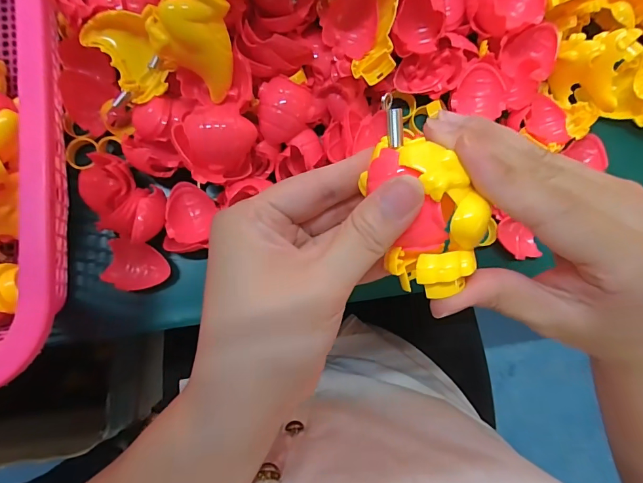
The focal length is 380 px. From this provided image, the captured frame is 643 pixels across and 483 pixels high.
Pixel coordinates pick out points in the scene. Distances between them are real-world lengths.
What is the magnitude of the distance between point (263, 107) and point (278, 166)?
0.042 m

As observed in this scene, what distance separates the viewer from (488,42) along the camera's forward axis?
30.0 cm

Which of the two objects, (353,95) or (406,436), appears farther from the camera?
(353,95)

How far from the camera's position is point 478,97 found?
29.7 cm

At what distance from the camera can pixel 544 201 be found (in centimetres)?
13.9

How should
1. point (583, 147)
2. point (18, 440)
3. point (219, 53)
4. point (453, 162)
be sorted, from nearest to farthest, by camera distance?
1. point (453, 162)
2. point (219, 53)
3. point (583, 147)
4. point (18, 440)

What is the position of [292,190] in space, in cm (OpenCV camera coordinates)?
(-1.2, -2.2, 16.5)

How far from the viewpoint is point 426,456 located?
0.713 feet

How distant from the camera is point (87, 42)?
0.251m

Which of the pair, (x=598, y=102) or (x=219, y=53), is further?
(x=598, y=102)

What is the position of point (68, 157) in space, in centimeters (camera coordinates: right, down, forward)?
(-19.1, -6.3, 28.7)

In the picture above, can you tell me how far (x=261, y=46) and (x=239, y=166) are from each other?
0.080 m

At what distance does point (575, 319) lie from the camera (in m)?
0.160

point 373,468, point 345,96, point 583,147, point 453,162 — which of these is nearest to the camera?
point 453,162

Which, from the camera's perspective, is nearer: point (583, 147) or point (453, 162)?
point (453, 162)

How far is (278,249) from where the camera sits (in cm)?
15.3

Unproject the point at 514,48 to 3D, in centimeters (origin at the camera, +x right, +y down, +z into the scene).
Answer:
(15.4, -15.5, 30.6)

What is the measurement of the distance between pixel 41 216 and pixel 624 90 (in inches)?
17.49

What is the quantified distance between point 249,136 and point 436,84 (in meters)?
0.158

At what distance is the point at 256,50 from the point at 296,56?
0.027 metres

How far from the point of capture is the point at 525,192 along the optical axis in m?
0.140

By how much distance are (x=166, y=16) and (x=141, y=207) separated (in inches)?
4.65

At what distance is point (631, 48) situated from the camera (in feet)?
0.986
